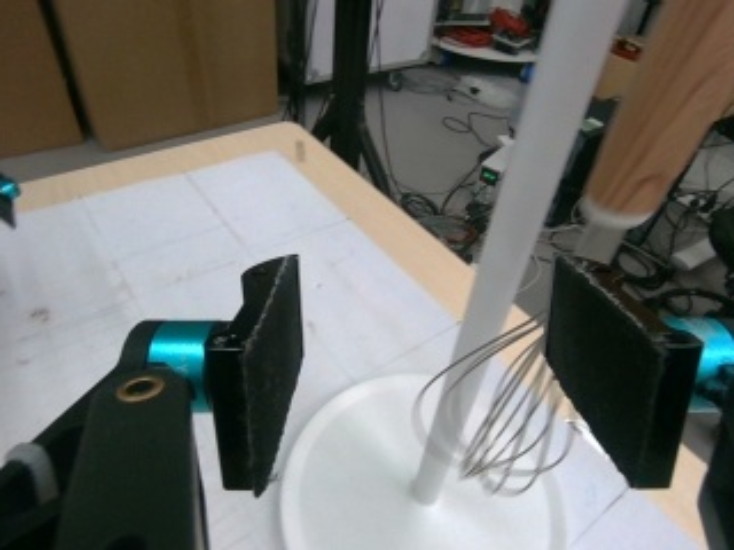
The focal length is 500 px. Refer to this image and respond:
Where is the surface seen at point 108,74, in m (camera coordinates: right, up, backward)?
(-0.882, 0.687, -1.706)

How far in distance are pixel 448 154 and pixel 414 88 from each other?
2.226 ft

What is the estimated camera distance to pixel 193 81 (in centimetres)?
190.3

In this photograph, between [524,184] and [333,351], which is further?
[333,351]

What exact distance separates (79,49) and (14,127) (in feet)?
1.249

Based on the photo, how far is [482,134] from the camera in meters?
2.270

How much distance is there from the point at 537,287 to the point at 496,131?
102.7 cm

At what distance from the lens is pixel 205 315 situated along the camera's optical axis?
1.586 ft

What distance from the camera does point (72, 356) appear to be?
1.434 feet

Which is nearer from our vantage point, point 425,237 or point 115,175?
point 425,237

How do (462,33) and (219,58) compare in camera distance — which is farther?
(462,33)

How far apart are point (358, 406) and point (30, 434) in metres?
0.253

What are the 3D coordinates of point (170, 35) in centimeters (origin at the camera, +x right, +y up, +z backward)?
(-69.3, 84.9, -176.3)

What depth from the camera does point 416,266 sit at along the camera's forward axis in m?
0.565

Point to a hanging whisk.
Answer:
(512, 418)

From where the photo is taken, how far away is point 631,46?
2.612 meters

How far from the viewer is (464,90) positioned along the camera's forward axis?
2.639 metres

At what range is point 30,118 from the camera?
1.743 metres
